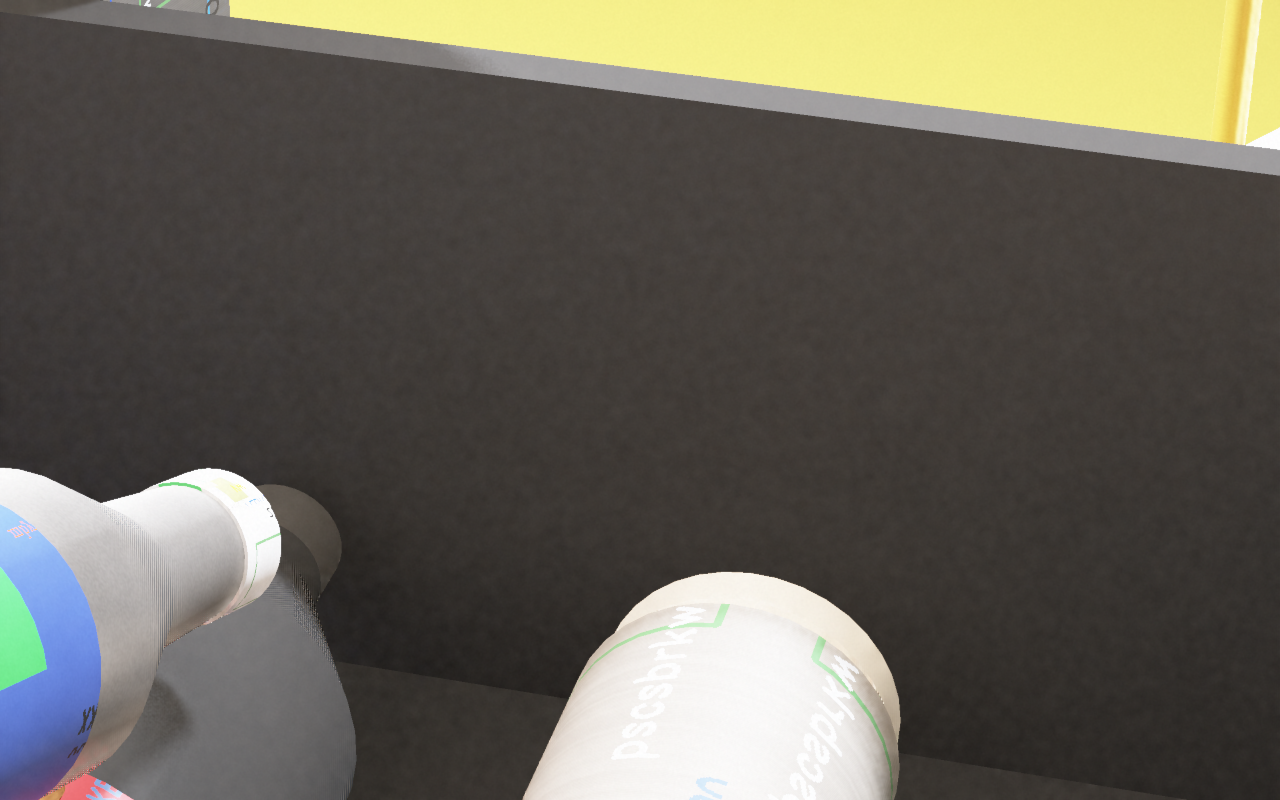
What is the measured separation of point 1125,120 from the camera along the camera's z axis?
2844mm

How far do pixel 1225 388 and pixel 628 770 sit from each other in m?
0.17

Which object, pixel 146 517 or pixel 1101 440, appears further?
pixel 1101 440

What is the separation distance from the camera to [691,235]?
812mm

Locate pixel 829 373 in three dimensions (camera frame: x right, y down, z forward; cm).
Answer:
(4.4, -0.6, 82.1)

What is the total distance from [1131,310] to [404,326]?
172mm

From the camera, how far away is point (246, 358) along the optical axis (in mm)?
858

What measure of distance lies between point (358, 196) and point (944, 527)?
0.16 metres

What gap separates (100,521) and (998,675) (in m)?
0.28

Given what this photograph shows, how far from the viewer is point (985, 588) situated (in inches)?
33.03

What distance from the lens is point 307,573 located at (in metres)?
0.84

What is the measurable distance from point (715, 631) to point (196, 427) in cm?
16.3

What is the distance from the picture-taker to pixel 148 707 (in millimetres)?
730

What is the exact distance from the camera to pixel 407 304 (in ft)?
2.75

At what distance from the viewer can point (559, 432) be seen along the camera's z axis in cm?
84.7

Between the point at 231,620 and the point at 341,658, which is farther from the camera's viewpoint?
the point at 341,658

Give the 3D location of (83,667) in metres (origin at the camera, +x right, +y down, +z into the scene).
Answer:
(-0.095, 0.046, 0.611)

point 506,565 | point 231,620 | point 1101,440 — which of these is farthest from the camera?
point 506,565

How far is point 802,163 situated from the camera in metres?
0.80

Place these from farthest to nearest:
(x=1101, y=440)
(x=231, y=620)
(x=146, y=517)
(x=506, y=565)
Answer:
1. (x=506, y=565)
2. (x=1101, y=440)
3. (x=231, y=620)
4. (x=146, y=517)

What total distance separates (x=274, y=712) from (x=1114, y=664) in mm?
208

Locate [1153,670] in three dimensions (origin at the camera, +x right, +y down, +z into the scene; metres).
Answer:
(0.121, 0.064, 0.839)

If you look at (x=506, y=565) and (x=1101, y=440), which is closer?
(x=1101, y=440)
